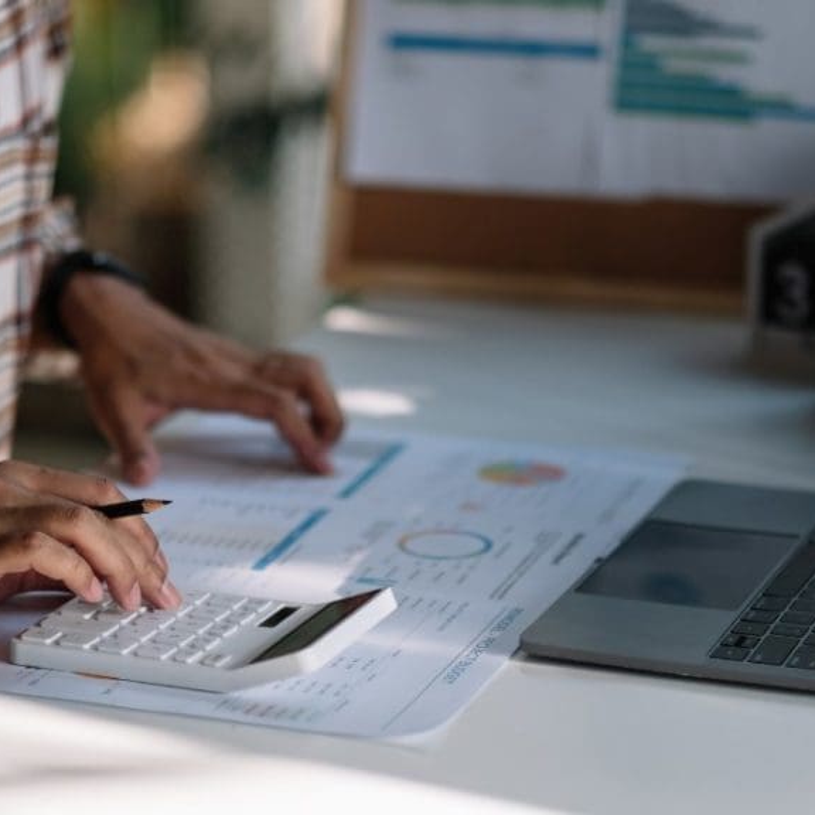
- Find the distance between the financial report paper near column 331, row 546 and the white calculator near column 201, row 638. I need it in millimetres. Answer in JSON.
- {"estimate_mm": 144}
- Find the distance between the spot at column 634, row 675 and the spot at column 498, row 241. I need it in millimetres. Answer in JSON.
- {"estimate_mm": 683}
- Find the distance between the spot at column 703, row 592 and the spot at column 636, row 491. I need it in millimetres. Answer in JSON.
- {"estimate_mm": 153}
- The spot at column 703, row 592 vs the spot at column 498, row 241, which is nearer the lens? Answer in JSON.
- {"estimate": "spot at column 703, row 592"}
- What distance separates the financial report paper near column 331, row 546 from the camera, in millimetres? Answer in JSON.
- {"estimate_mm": 1225}
